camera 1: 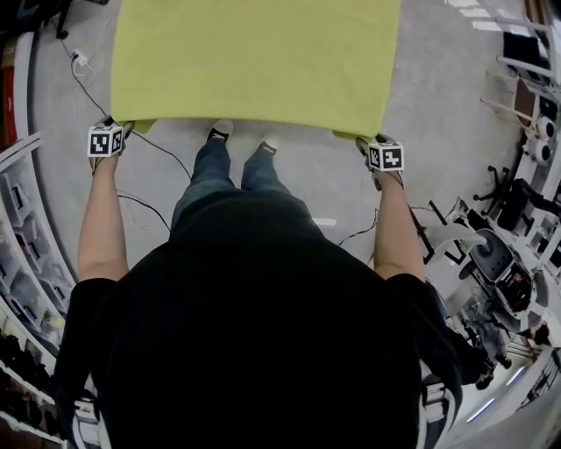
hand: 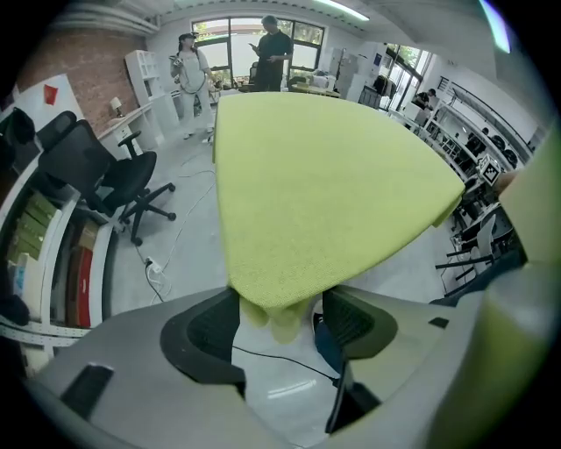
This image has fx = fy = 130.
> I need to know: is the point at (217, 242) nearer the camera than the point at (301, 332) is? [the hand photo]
No.
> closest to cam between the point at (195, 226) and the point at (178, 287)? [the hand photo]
point at (178, 287)
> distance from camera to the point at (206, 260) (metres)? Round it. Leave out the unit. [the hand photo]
1.3
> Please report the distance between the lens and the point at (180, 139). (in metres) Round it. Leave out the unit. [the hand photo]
2.5
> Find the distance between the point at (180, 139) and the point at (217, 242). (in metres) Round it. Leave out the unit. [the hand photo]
3.1
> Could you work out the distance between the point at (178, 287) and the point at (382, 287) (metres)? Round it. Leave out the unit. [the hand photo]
2.2
